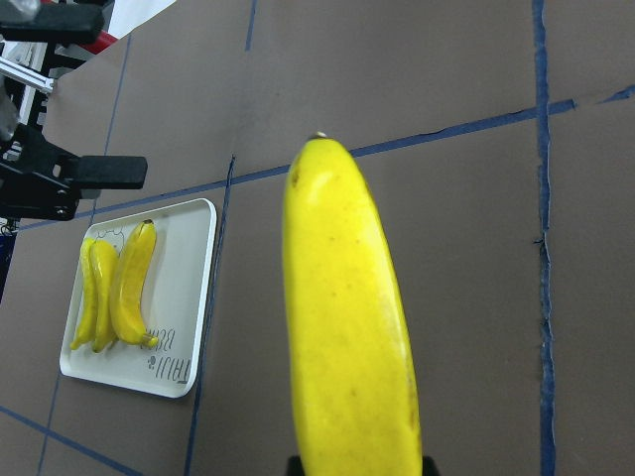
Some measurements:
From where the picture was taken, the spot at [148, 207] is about 75.6 centimeters away.
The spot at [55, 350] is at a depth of 84.6 centimeters.
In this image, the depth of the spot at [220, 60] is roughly 71.7 centimeters.
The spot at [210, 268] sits 61.1 centimeters from the camera.
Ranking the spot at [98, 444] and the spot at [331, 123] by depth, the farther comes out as the spot at [98, 444].
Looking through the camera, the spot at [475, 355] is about 37.0 centimeters away.
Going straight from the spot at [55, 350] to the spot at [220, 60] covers 60.3 centimeters.
